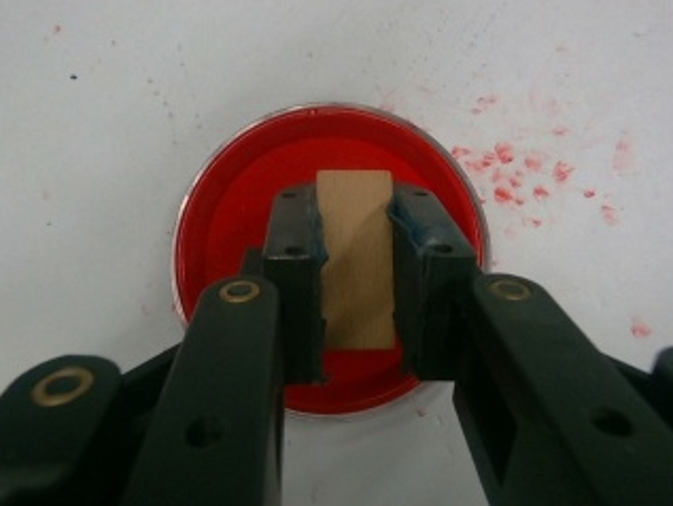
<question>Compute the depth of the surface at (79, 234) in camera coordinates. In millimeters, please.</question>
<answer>Depth: 133 millimeters.</answer>
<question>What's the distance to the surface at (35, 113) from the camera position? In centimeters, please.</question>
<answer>13.7 centimeters, roughly.</answer>
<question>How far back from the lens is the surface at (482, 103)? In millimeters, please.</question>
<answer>Looks like 131 millimeters.</answer>
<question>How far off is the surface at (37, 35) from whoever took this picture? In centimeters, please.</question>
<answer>Approximately 13.9 centimeters.</answer>
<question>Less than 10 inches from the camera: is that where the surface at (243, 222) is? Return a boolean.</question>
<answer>True</answer>
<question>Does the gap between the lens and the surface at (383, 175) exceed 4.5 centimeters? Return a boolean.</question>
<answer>True</answer>
